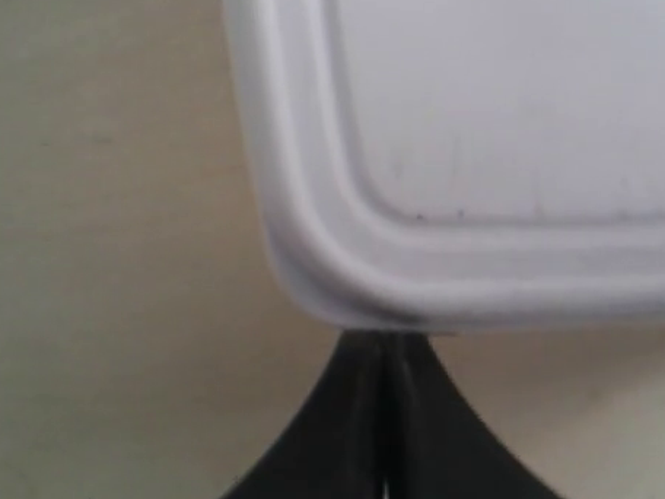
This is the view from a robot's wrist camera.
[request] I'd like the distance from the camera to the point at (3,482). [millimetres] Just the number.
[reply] 159
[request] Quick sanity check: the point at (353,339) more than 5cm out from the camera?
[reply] Yes.
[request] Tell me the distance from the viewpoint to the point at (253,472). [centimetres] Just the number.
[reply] 7.9
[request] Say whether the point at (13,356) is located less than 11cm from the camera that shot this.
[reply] No.
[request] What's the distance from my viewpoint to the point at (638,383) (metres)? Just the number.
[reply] 0.189
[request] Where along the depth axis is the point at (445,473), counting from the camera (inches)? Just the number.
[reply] 3.0
